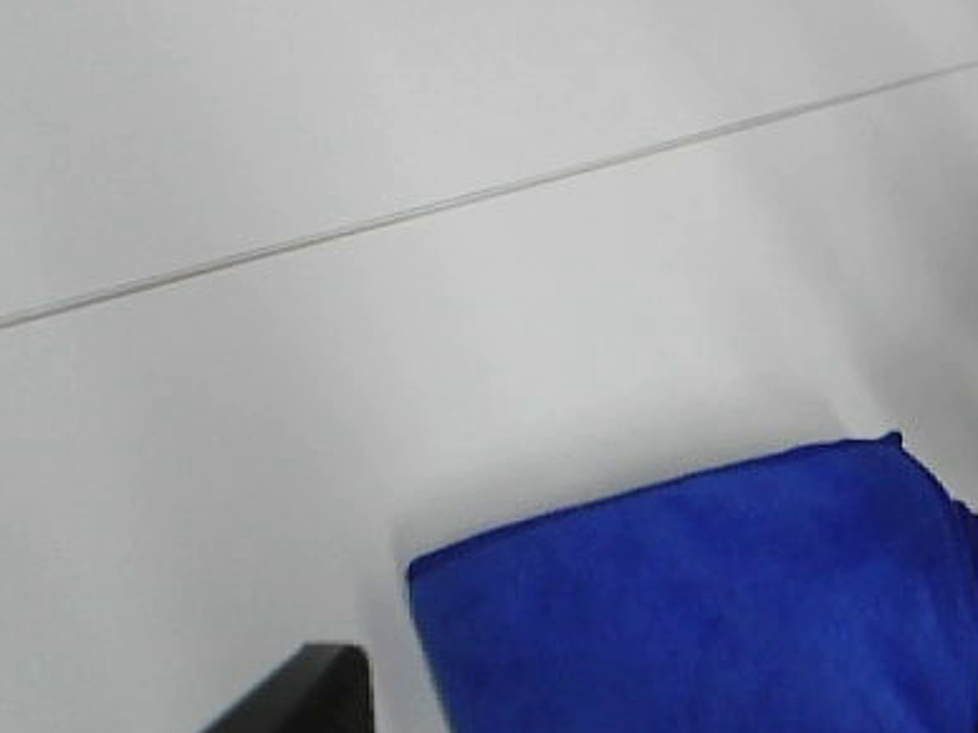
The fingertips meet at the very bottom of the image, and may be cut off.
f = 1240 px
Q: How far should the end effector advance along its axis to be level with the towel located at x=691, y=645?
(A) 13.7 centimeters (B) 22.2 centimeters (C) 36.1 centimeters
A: B
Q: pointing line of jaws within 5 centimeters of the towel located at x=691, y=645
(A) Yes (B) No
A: B
